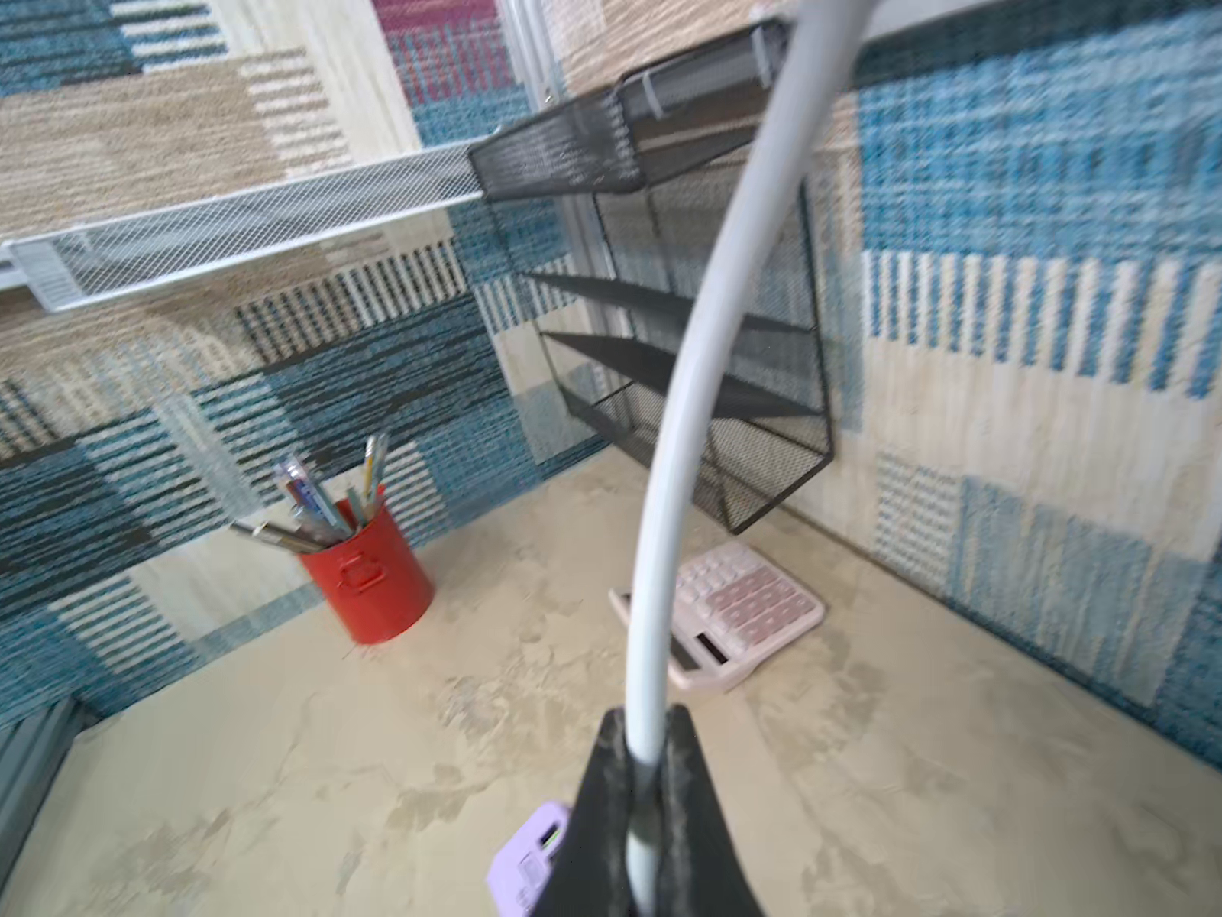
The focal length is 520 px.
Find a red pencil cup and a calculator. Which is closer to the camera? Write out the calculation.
Red pencil cup: at (369, 575), depth ≈ 50.3 cm
Calculator: at (740, 606), depth ≈ 43.0 cm
Depths: 43.0 < 50.3
Closer to the camera: calculator
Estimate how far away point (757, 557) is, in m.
0.486
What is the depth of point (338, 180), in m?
0.537
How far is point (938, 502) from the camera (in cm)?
40.2
